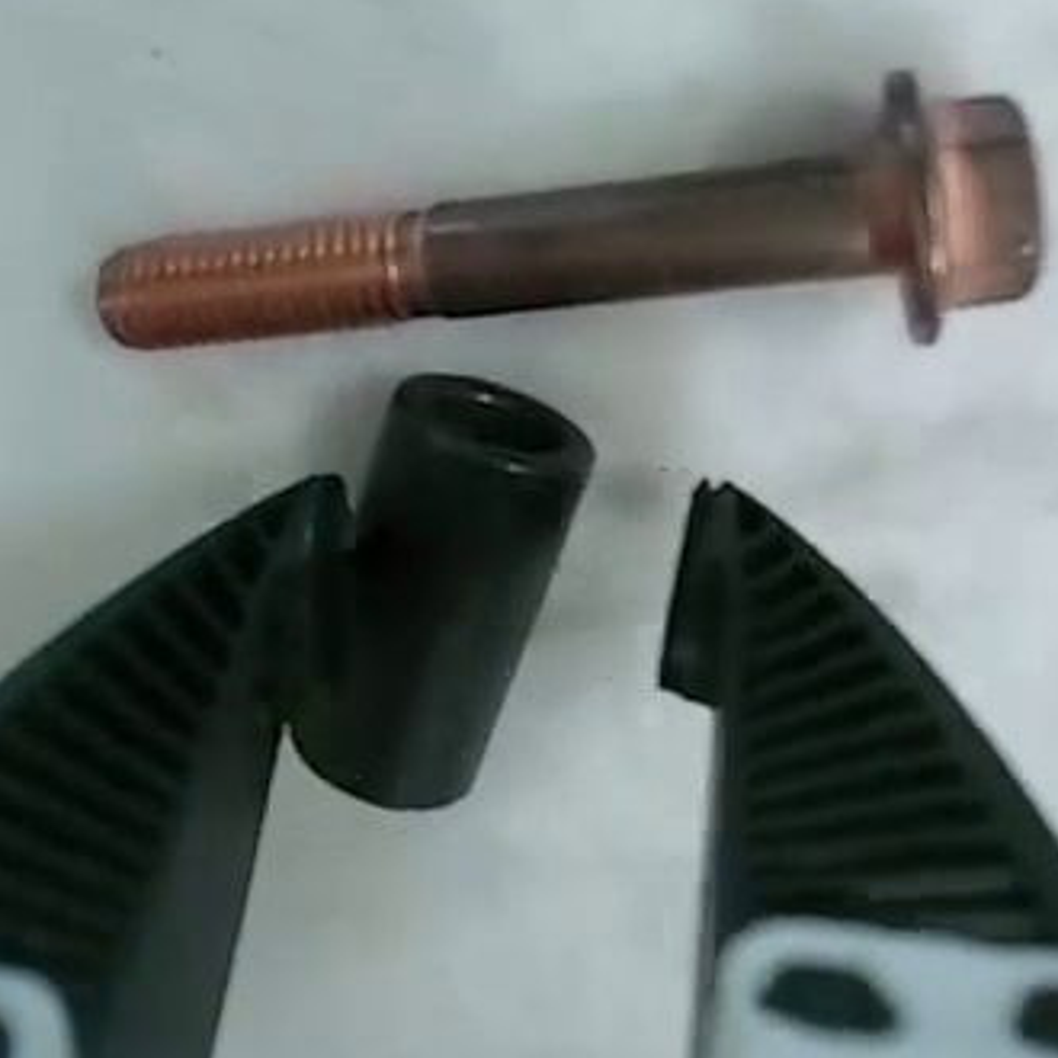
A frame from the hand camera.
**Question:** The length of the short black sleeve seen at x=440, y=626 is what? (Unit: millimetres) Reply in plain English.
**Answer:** Taking its longest dimension, the short black sleeve seen at x=440, y=626 measures about 39 mm.

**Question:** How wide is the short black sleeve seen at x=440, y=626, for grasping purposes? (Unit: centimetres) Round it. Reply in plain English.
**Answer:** The estimated width of the short black sleeve seen at x=440, y=626 is 2 cm.

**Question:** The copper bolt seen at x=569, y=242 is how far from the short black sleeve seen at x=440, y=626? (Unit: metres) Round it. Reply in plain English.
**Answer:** The actual distance between the short black sleeve seen at x=440, y=626 and the copper bolt seen at x=569, y=242 is close to 0.03 m.

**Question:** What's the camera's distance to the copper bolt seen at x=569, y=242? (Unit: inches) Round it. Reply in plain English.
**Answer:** Along the camera's viewing axis, the copper bolt seen at x=569, y=242 is 5 in out.

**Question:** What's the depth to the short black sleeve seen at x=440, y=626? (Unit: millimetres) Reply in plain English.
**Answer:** The distance from the camera to the short black sleeve seen at x=440, y=626 is 124 mm.

